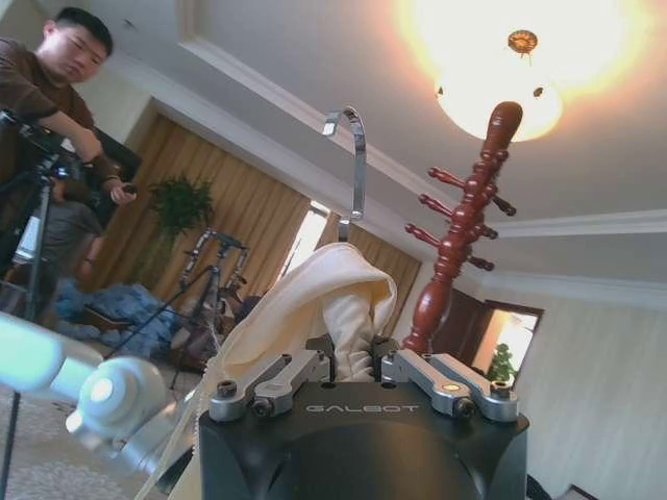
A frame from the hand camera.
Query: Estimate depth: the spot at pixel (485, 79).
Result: 1.75 metres
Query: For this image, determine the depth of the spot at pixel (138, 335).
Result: 3.58 metres
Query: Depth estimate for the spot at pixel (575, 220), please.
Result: 3.35 metres
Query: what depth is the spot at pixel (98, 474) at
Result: 1.72 metres
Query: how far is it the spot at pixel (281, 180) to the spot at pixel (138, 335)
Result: 2.44 metres
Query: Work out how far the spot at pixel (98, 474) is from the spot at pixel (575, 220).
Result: 3.64 metres
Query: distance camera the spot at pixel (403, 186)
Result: 4.09 metres
